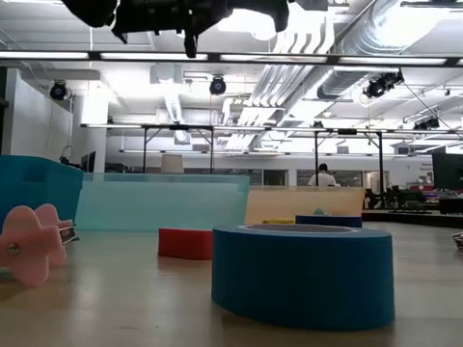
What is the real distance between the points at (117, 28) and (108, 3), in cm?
4.8
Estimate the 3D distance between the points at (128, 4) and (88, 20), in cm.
7.9
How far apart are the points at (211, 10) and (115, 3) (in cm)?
16.9
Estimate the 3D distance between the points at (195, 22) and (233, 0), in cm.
7.9
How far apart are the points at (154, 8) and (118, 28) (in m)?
0.08
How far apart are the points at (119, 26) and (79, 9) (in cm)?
7.0
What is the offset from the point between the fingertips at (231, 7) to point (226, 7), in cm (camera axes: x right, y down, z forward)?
-1.1, 0.4, -0.8
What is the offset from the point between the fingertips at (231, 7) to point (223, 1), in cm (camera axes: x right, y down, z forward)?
-1.6, -0.6, -0.8
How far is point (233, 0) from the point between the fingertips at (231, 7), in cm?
2.2
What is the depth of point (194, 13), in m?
0.55
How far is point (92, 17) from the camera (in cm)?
55.5
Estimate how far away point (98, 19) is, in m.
0.56
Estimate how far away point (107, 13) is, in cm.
54.5
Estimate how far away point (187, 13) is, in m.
0.58
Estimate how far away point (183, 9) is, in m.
0.56
